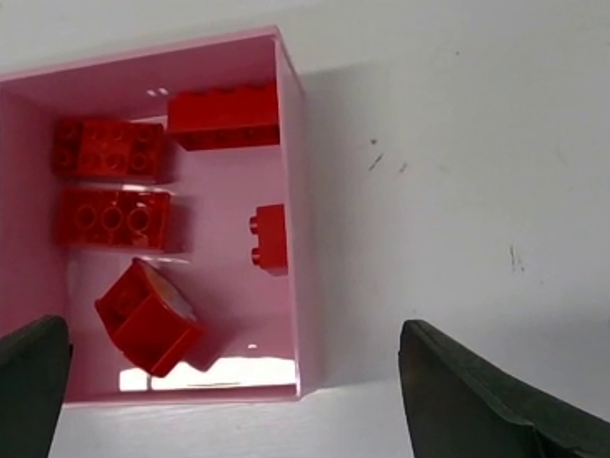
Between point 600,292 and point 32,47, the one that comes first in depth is point 600,292.
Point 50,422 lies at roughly 13 centimeters from the camera.
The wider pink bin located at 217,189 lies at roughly 37 centimeters from the camera.
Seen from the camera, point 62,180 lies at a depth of 37 centimeters.
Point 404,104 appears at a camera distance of 36 centimeters.
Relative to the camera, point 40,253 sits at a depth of 34 centimeters.
